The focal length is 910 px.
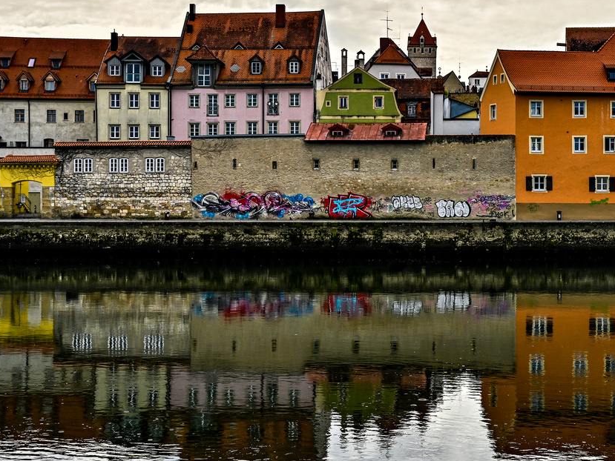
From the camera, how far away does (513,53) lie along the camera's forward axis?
1785 inches

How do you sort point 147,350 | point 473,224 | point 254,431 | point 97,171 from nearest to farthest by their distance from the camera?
1. point 254,431
2. point 147,350
3. point 473,224
4. point 97,171

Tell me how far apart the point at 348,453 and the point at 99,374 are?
7.26 meters

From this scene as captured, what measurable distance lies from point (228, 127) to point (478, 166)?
17875 millimetres

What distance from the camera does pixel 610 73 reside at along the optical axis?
43.4 metres

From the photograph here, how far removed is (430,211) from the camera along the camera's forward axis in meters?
44.3

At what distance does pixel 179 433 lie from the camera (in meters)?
14.0

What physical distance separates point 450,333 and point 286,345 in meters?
4.17

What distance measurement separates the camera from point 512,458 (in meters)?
12.4

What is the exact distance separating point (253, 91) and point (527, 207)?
19.6 meters

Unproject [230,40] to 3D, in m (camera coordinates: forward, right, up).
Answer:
(56.94, -4.75, 11.82)

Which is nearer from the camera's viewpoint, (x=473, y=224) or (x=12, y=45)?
(x=473, y=224)

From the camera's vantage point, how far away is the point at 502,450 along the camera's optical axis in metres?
12.8

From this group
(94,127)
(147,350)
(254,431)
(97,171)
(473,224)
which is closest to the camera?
(254,431)

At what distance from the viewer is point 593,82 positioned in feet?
142

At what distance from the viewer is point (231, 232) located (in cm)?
4096

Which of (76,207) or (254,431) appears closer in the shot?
(254,431)

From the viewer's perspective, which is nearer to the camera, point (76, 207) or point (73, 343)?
point (73, 343)

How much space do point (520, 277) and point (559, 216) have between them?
31.0 ft

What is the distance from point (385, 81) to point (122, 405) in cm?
5640

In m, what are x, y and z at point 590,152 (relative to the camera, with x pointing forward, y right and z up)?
(43.10, 13.74, 3.79)

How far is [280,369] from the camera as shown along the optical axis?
1858 centimetres

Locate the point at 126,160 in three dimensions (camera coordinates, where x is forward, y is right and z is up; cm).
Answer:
(4663, -893, 353)
